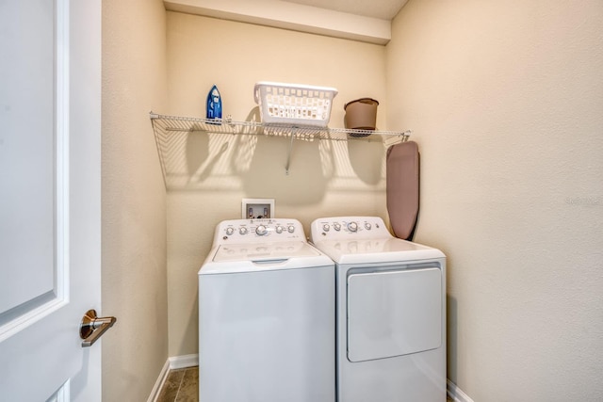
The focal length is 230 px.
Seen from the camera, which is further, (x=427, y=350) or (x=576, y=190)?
(x=427, y=350)

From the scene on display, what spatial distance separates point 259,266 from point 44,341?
0.75 meters

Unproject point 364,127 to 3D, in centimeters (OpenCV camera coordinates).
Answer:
(49, -58, 183)

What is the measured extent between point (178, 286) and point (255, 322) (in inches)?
37.0

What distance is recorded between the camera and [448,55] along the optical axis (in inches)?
56.8

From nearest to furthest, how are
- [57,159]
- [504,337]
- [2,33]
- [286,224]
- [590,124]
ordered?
[2,33] < [57,159] < [590,124] < [504,337] < [286,224]

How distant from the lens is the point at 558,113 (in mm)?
935

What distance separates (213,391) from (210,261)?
585mm

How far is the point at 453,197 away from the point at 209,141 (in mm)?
1722

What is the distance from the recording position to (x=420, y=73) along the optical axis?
5.50 ft

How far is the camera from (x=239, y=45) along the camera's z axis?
182 cm

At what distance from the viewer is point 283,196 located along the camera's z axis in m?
1.91

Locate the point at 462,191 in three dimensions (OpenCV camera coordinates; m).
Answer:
(0.94, -0.06, 1.36)

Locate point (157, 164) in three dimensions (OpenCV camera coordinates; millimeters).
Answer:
(-946, -242, 1532)

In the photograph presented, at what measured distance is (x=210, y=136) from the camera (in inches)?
70.0

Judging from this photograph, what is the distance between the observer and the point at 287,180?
1.92 m

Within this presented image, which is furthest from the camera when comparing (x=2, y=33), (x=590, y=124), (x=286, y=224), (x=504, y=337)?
(x=286, y=224)

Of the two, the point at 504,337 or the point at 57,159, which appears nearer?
the point at 57,159

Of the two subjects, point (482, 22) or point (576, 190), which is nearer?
point (576, 190)

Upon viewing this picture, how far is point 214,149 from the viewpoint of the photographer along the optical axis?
1.79 metres

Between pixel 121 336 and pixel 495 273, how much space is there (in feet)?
5.88

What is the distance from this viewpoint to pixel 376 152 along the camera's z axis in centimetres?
208

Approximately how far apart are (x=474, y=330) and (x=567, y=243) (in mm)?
677
